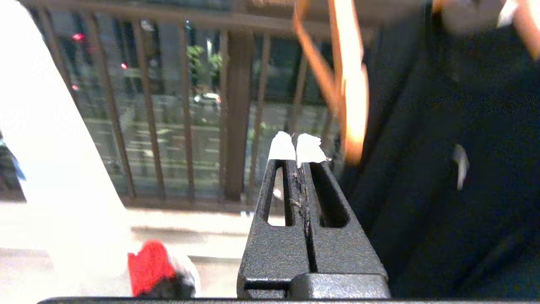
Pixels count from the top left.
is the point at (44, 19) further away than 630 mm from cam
yep
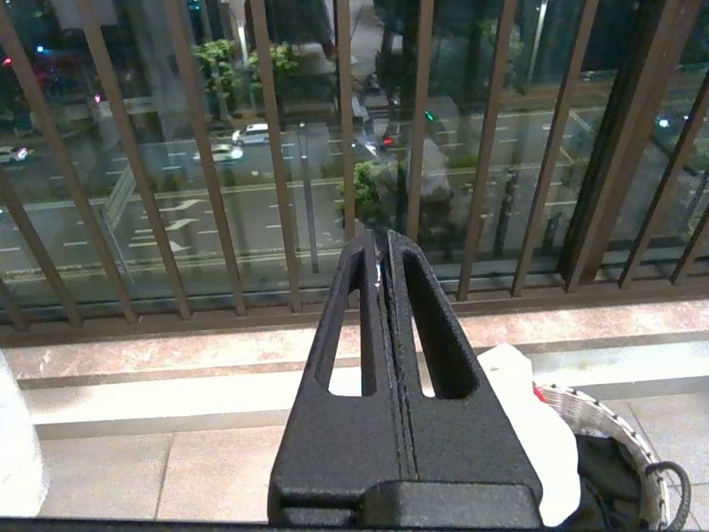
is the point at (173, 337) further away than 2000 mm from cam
nope
